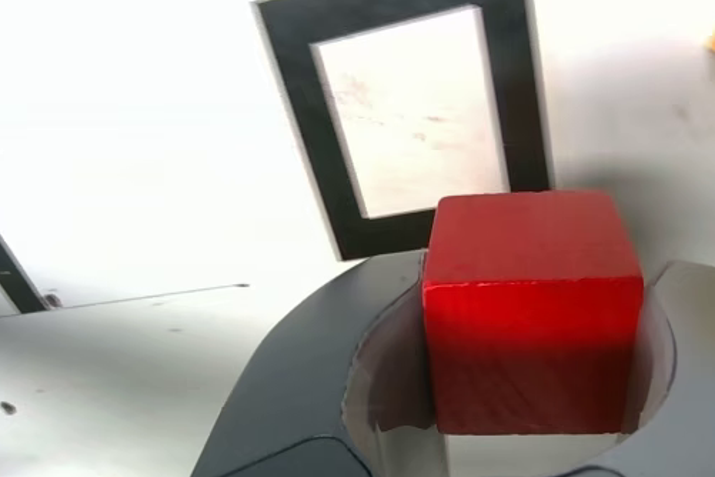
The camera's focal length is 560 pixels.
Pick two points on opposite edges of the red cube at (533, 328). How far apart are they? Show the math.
Real span ~ 5.4 cm
Opposite edges: (533, 193), (533, 433)
Span in the image = 433 - 193 = 240 px
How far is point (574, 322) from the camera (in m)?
0.100
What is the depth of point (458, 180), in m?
0.226
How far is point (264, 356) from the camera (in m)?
0.092
